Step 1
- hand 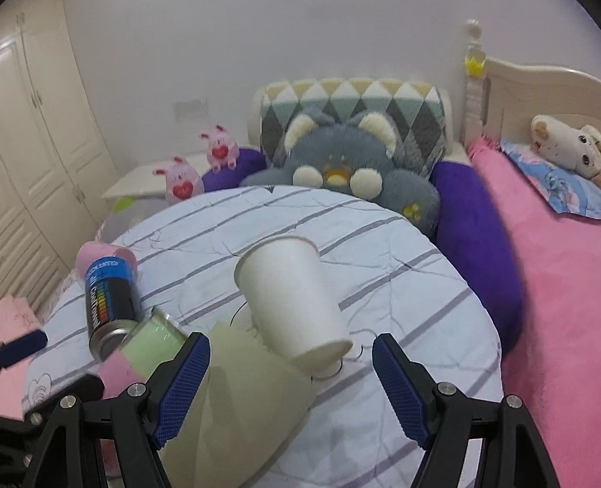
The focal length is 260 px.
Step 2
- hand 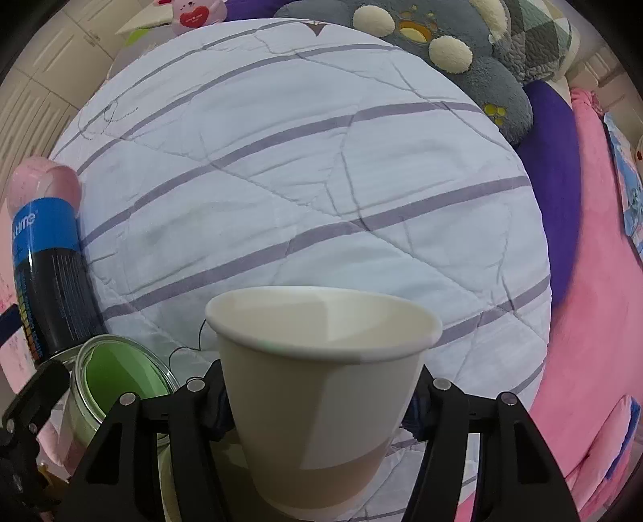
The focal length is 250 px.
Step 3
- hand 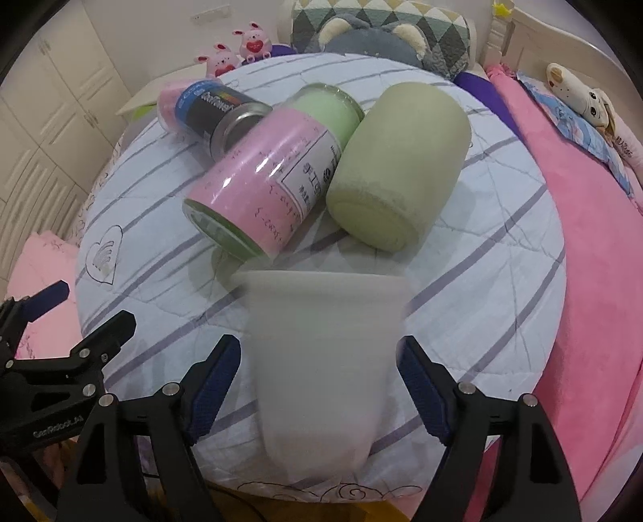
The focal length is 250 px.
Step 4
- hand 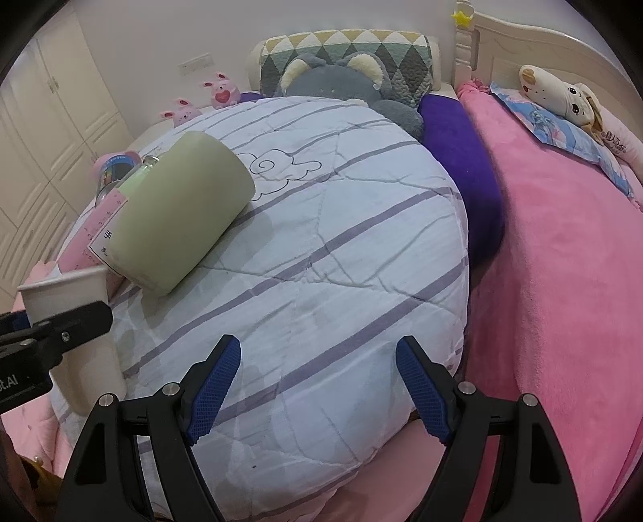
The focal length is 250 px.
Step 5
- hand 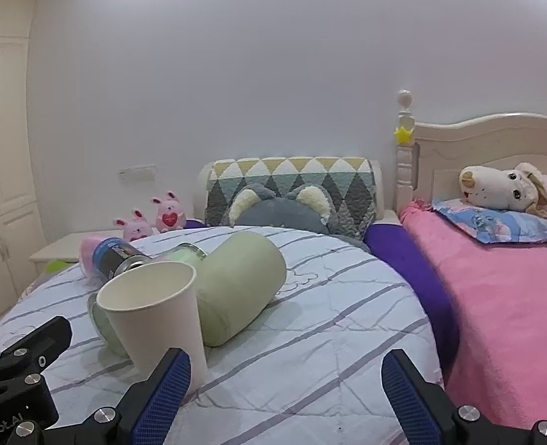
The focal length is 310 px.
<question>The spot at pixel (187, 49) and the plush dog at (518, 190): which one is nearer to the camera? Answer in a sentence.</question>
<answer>The plush dog at (518, 190) is closest.</answer>
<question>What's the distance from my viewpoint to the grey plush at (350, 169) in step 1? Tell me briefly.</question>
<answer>Close to 0.742 meters.</answer>
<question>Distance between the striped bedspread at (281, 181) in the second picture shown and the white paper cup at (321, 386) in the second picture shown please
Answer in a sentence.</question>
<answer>The distance is about 0.105 meters.</answer>
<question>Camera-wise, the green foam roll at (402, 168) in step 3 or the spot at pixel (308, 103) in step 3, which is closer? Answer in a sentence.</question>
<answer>Pretty sure it's the green foam roll at (402, 168) in step 3.</answer>
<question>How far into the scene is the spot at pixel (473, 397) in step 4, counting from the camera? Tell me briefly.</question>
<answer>Depth: 0.064 meters.</answer>
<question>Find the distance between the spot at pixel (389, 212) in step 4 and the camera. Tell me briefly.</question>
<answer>0.165 meters.</answer>
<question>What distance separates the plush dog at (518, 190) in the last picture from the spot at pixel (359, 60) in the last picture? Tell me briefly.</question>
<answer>Best guess: 0.817 meters.</answer>
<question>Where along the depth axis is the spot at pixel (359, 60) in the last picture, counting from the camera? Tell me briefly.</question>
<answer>1.134 meters.</answer>
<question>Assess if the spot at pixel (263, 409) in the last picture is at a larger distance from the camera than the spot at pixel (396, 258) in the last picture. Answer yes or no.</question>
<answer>No.</answer>
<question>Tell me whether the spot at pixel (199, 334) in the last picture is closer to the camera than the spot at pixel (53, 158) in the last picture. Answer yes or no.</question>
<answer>Yes.</answer>
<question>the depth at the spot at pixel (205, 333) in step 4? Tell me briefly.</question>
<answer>0.138 meters.</answer>
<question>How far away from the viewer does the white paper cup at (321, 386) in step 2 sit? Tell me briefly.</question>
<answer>0.055 meters.</answer>
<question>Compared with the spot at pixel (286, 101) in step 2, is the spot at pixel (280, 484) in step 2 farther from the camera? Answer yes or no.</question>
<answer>No.</answer>
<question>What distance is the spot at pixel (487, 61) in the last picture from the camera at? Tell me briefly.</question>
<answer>Roughly 0.994 meters from the viewpoint.</answer>
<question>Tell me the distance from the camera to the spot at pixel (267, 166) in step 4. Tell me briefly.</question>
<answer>0.220 meters from the camera.</answer>
